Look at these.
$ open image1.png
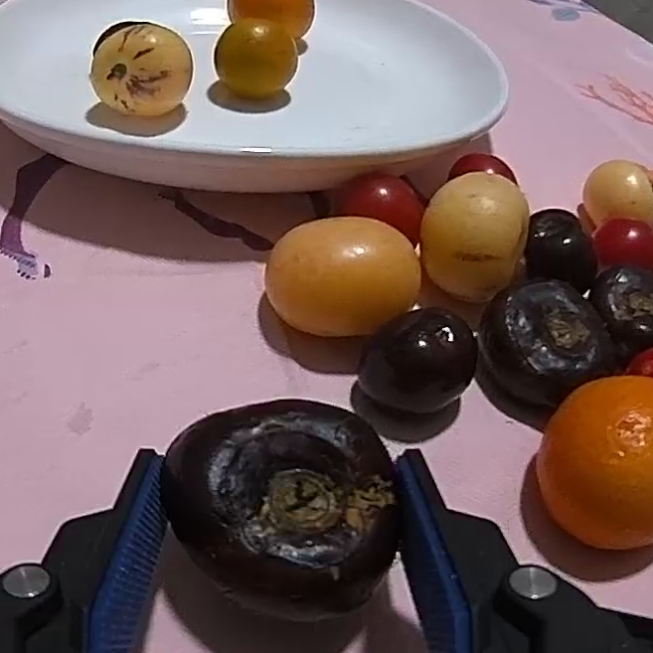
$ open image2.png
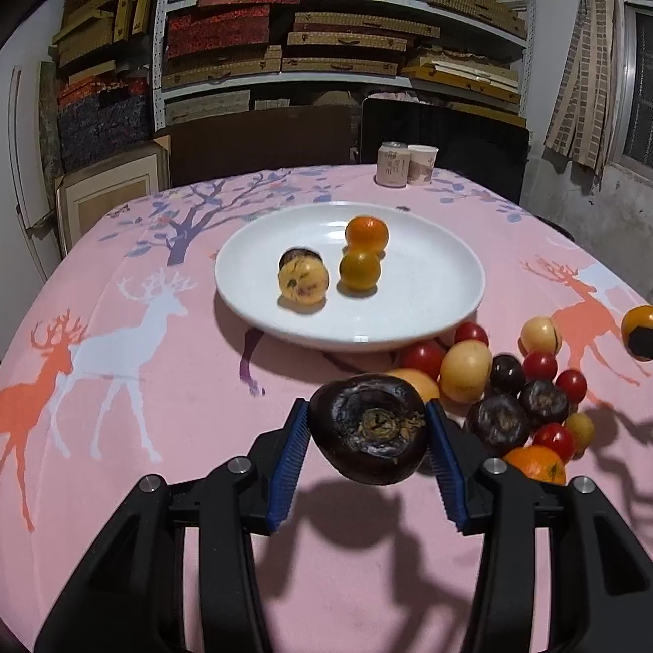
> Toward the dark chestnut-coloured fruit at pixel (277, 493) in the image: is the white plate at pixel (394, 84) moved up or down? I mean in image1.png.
down
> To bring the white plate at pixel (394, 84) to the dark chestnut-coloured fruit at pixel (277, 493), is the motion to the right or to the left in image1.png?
left
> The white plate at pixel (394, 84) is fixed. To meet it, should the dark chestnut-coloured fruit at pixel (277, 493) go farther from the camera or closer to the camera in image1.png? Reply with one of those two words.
farther
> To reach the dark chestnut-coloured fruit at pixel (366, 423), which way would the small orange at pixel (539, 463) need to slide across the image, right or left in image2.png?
left
